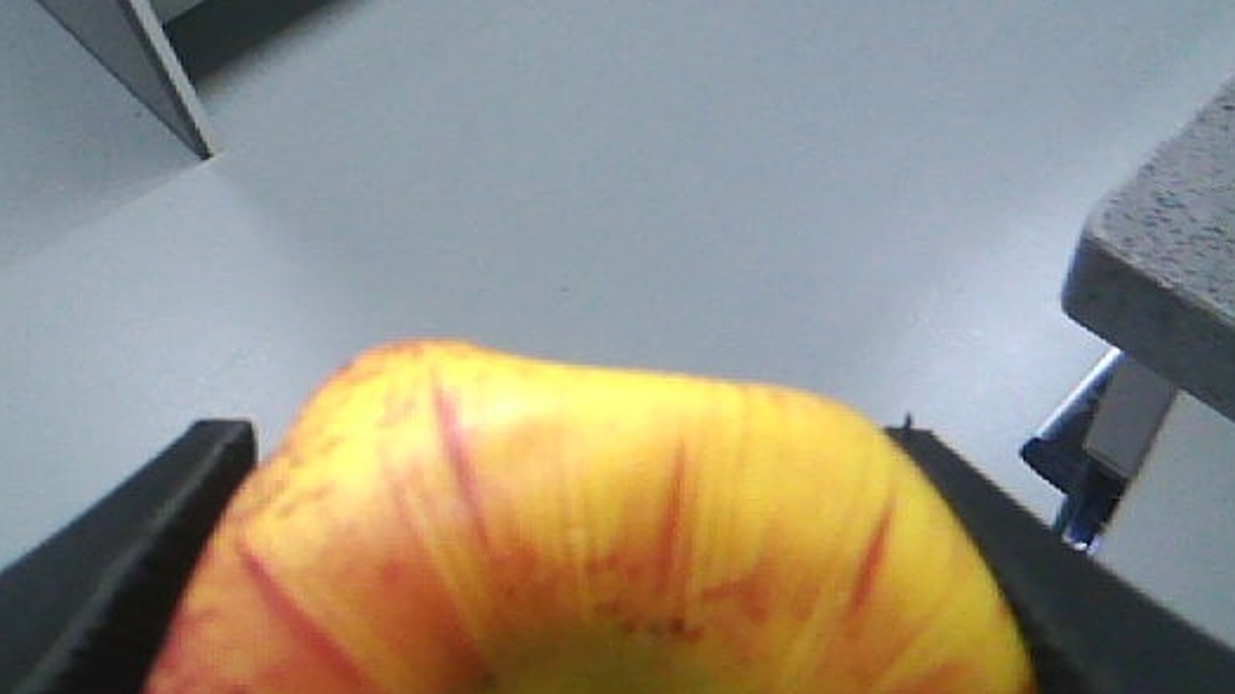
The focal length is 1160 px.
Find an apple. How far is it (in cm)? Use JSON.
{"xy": [511, 589], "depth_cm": 7.9}
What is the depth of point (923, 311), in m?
1.335
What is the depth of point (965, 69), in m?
1.571
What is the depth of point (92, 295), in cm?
150.2
